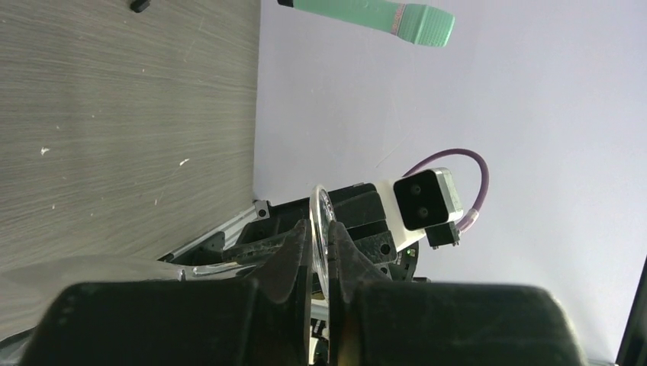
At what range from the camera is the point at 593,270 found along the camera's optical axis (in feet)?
2.488

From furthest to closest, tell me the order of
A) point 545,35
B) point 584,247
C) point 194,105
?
point 584,247 > point 545,35 > point 194,105

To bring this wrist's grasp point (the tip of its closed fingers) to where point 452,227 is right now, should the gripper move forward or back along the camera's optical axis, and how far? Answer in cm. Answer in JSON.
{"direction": "forward", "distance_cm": 10.0}

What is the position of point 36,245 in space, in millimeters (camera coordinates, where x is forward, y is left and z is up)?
(344, 303, -65)

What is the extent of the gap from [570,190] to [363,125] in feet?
1.605

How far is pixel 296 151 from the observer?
0.851 metres

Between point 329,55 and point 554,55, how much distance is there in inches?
19.16

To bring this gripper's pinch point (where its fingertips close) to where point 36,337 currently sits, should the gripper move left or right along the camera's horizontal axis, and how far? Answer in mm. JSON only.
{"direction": "left", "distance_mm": 24}

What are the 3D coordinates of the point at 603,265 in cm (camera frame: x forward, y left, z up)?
(75.1, -64.6, -18.9)

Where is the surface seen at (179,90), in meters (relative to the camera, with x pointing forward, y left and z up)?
(0.533, 0.234, 0.152)

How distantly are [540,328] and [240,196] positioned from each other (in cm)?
80.7

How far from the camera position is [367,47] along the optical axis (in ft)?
2.520

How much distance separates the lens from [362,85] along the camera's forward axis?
0.786 meters

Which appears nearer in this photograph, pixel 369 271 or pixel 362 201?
pixel 369 271

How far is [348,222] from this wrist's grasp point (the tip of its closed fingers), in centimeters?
8.4

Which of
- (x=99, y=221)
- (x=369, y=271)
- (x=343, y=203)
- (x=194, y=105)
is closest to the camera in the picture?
(x=369, y=271)

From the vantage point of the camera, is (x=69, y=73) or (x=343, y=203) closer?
(x=343, y=203)

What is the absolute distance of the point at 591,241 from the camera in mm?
746

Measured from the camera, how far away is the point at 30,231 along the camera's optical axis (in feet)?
1.109

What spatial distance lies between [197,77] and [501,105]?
63.7cm

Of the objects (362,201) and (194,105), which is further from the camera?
(194,105)

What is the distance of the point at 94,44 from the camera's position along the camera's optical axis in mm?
379

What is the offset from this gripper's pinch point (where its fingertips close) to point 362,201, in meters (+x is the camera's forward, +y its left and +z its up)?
(0.084, -0.030, 0.006)

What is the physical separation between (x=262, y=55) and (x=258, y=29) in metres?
0.061

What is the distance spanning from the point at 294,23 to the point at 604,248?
35.08 inches

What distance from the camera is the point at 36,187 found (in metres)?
0.337

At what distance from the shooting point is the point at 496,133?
0.743 metres
